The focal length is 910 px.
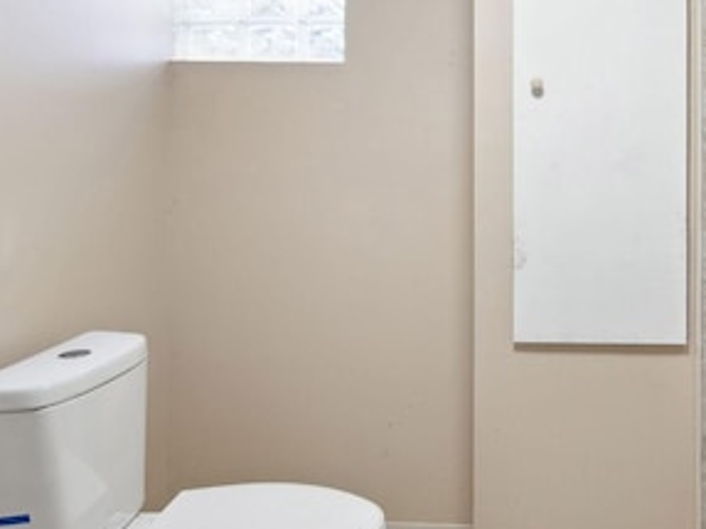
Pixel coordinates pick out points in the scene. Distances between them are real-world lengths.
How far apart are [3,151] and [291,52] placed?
1099mm

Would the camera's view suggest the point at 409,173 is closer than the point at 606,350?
No

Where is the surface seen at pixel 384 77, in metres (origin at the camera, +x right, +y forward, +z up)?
(0.10, 2.84, 0.58)

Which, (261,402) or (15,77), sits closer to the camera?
(15,77)

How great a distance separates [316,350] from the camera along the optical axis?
2926 millimetres

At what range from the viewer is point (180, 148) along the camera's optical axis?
2.97 m

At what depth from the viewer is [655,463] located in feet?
7.83

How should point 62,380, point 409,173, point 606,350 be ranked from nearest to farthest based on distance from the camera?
1. point 62,380
2. point 606,350
3. point 409,173

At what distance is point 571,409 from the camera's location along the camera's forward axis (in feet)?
7.99

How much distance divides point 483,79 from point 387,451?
3.97 feet

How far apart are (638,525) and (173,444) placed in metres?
1.48

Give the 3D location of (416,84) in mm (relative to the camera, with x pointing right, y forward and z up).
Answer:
(202, 2815, 557)

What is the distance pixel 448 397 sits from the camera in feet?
9.35

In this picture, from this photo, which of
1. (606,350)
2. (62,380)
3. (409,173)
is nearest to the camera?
(62,380)

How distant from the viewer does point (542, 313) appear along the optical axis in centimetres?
242

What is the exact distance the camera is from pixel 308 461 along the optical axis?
2.96m

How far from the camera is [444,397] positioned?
2.86 m

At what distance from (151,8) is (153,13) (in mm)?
22

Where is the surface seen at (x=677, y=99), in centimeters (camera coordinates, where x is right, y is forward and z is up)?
(86, 230, 44)

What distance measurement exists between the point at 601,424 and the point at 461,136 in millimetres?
974

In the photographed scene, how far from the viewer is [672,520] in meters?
2.38

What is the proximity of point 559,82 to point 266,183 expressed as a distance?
3.32 feet

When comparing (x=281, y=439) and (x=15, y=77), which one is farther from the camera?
(x=281, y=439)
